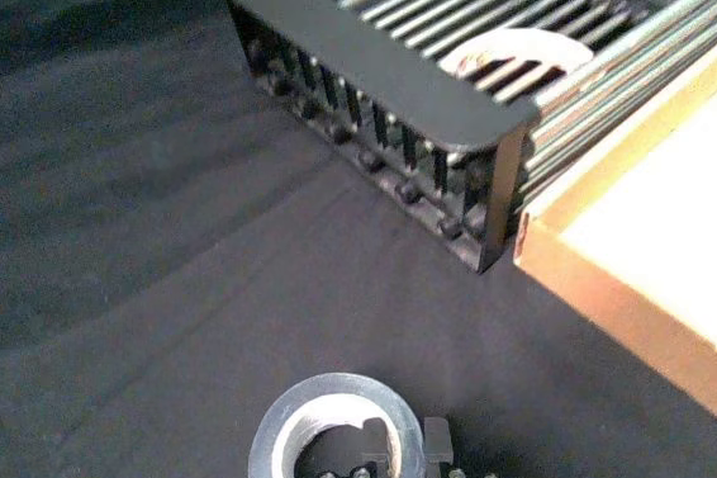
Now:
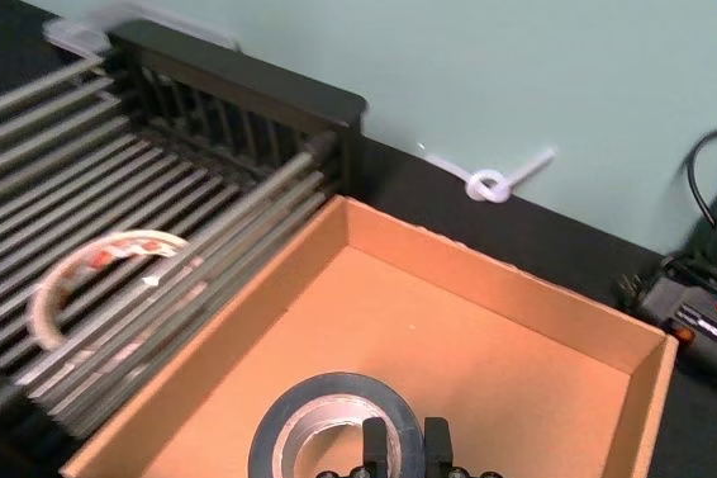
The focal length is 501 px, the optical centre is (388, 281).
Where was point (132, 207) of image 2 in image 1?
[496, 21]
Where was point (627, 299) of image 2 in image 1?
out of view
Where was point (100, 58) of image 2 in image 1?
out of view
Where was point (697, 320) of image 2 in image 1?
out of view
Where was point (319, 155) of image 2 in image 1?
out of view
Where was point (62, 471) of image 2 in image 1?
[522, 210]
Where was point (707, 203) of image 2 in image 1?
out of view
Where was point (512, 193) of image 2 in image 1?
out of view
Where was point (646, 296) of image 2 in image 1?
out of view
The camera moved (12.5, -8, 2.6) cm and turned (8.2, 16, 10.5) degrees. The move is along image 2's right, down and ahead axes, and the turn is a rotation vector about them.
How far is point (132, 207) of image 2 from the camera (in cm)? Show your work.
Match in image 1: (496, 21)
Lens distortion: small
With the camera's turn undone = (496, 21) rotated by (-8.2, -16, -10.5) degrees = (313, 106)
Parallax in x = 313 − 132 = 181 px
Pixels from centre = 313 − 388 = -75 px
Depth = (focal length × move right − pixels from centre × move ahead) / parallax = (501 × 12.5 − (-75) × 2.6) / 181 = (6262.5 − (-195)) / 181 = 6457.5 / 181 = 35.7 cm
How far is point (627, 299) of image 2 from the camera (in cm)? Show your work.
Match in image 1: out of view, so can't triangulate
Depth ≈ 28.8 cm
